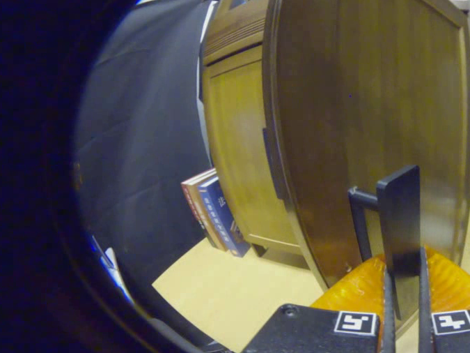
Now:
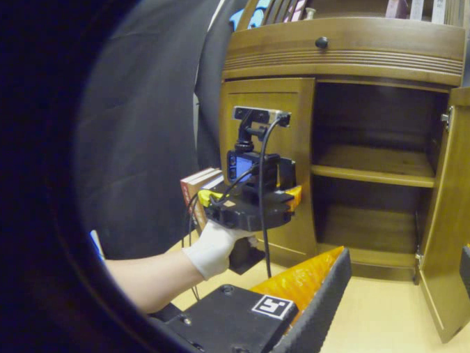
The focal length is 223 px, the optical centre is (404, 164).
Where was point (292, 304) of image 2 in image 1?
on the gripper
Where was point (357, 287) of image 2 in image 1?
hidden
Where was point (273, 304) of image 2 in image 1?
on the gripper
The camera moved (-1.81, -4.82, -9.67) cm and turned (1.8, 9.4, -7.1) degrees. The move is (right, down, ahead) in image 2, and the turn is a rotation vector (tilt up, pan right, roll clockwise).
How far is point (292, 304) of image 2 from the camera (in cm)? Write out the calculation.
Match in image 1: it moves with the camera, so can't triangulate
Depth ~ 6.4 cm
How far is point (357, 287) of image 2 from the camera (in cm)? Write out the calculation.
Match in image 1: hidden, so can't triangulate
Depth ~ 38.7 cm
